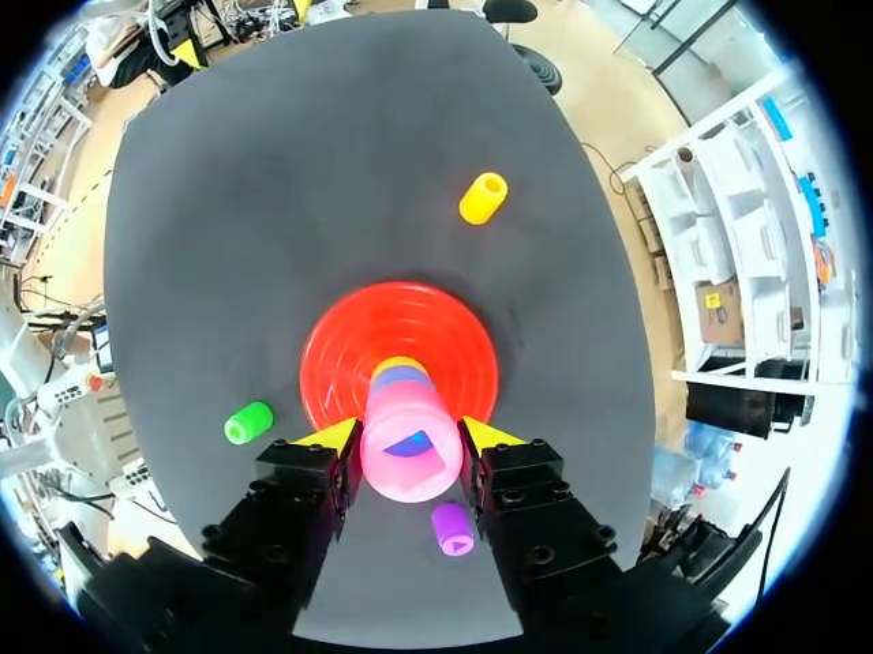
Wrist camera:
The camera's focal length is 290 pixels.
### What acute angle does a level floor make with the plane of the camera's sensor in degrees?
8°

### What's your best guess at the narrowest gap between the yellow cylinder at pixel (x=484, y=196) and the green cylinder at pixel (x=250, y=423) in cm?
25.2 centimetres

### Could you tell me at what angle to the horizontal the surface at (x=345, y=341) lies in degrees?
3°

